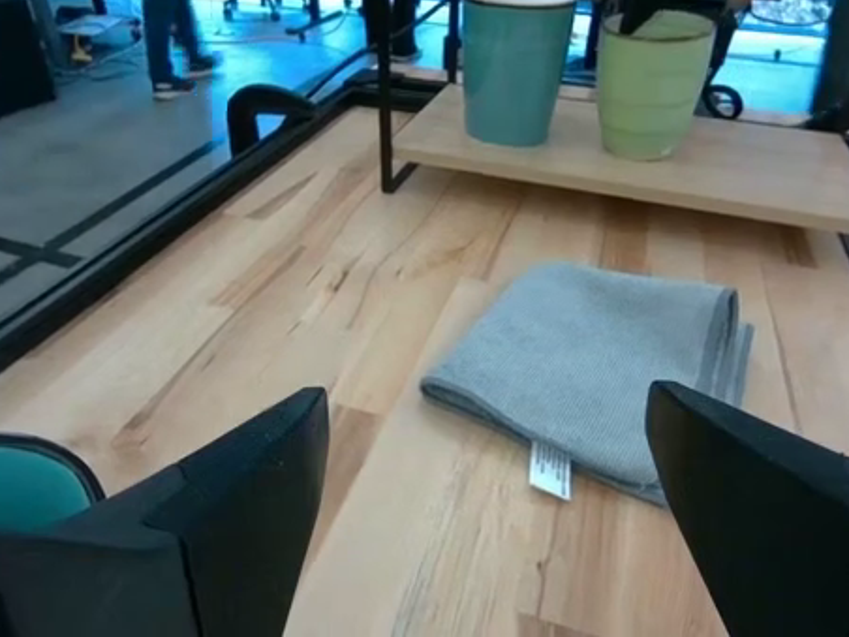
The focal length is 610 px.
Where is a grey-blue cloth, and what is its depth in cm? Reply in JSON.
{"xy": [586, 333], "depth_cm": 37.5}
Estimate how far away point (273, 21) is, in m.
4.599
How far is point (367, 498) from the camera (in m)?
0.296
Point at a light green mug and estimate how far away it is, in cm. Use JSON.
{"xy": [654, 62], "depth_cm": 46.7}
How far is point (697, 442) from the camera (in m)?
0.089
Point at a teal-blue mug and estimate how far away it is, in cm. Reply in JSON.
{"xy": [517, 14], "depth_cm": 46.3}
